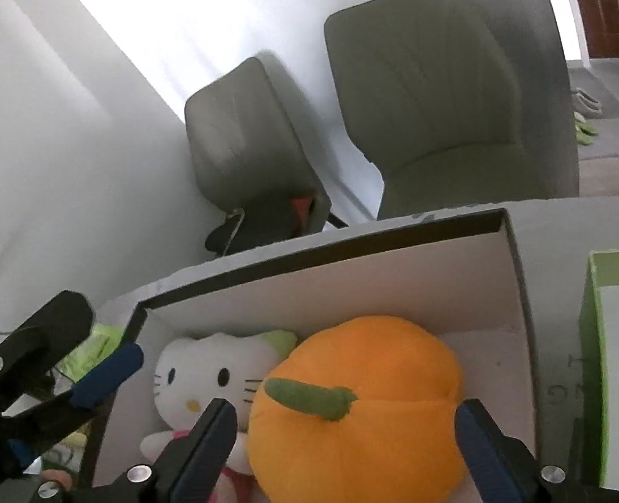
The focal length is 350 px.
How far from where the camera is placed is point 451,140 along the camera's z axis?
34.00 inches

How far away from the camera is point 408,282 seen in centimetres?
20.5

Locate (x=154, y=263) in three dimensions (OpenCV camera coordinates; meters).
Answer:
(-0.488, 0.024, 1.030)

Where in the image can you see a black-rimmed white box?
(512,286)

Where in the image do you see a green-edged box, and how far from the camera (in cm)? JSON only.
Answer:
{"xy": [588, 320], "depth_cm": 15.4}

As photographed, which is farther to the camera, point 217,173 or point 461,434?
point 217,173

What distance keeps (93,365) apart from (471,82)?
101.2 cm

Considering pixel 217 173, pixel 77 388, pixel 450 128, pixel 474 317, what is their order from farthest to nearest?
pixel 217 173
pixel 450 128
pixel 474 317
pixel 77 388

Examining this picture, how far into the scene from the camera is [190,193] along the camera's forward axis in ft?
3.907

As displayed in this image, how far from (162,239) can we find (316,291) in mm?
966

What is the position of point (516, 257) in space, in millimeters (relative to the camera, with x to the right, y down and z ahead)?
(94, 0, 141)

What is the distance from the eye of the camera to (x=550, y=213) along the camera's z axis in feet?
0.859

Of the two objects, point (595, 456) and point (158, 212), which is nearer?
point (595, 456)

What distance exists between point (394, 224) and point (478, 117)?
0.630 metres

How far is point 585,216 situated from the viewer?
0.785ft

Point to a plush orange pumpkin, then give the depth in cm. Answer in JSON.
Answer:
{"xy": [356, 428], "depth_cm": 16.4}

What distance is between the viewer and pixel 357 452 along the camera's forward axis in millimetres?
156

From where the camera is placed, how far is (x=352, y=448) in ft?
0.517

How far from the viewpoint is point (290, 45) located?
0.907m

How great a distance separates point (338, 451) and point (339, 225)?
98.9 centimetres

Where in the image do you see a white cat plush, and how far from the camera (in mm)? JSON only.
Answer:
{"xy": [201, 377], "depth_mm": 254}
